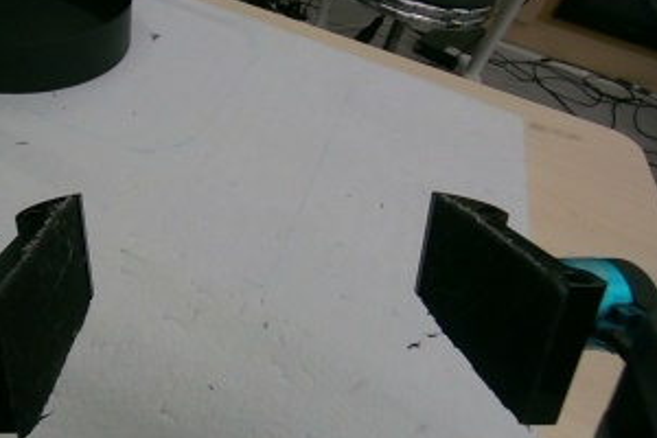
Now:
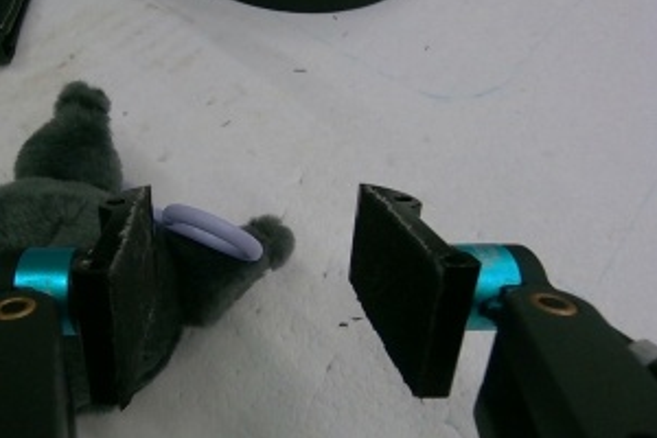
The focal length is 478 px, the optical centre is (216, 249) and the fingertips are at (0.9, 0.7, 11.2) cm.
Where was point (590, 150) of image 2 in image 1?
[261, 176]
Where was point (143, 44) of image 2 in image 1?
out of view
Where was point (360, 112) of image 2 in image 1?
[78, 172]
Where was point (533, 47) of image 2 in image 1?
[218, 103]
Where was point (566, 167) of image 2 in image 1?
[245, 191]
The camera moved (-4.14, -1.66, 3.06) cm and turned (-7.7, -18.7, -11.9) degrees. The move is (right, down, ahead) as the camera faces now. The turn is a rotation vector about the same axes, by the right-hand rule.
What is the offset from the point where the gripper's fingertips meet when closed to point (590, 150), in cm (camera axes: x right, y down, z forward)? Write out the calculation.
Same point in image 1: (261, 176)
Lens distortion: small
With the camera's turn undone = (261, 176) rotated by (7.7, 18.7, 11.9) degrees = (457, 128)
Parallax in x = 457 - 590 = -133 px
Pixels from centre = 457 - 216 = 241 px
Depth = (focal length * move right - pixels from centre * move ahead) / parallax = (478 * (-4.14) - 241 * 3.06) / (-133) = (-1978.92 - 737.46) / (-133) = -2716.38 / (-133) = 20.4 cm
Right of the camera ≈ 16.1 cm
Down from the camera ≈ -4.3 cm
From the fingertips = (right, down, depth) - fingertips = (16.1, -4.3, 20.4) - (0.9, 0.7, 11.2) = (15.2, -5.0, 9.2) cm
Would the fingertips close on that exact spot? no
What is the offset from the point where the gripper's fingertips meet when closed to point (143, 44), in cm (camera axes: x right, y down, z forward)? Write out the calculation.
Same point in image 1: out of view, so can't triangulate
Depth ≈ 23.2 cm
Right of the camera = (x - centre x) * depth / focal length = (143 - 216) * 23.2 / 478 = -3.5 cm
Down from the camera = (y - centre y) * depth / focal length = (44 - 249) * 23.2 / 478 = -9.9 cm
From the fingertips = (right, down, depth) - fingertips = (-3.5, -9.9, 23.2) - (0.9, 0.7, 11.2) = (-4.4, -10.6, 12.0) cm
Would the fingertips close on that exact spot? no
